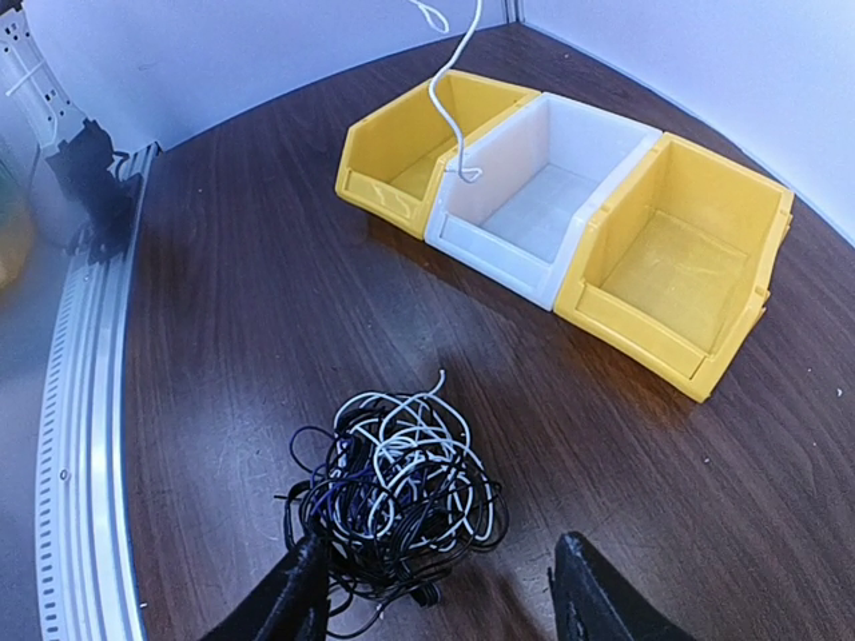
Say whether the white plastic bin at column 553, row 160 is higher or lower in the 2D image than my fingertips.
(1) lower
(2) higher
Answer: (2) higher
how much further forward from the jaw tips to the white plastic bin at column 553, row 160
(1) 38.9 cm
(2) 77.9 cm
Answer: (1) 38.9 cm
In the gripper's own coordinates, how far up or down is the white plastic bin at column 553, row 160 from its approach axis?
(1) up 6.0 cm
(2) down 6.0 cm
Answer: (1) up 6.0 cm
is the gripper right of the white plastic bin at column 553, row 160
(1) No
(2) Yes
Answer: (1) No
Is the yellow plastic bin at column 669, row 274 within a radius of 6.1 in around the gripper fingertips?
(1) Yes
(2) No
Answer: (2) No
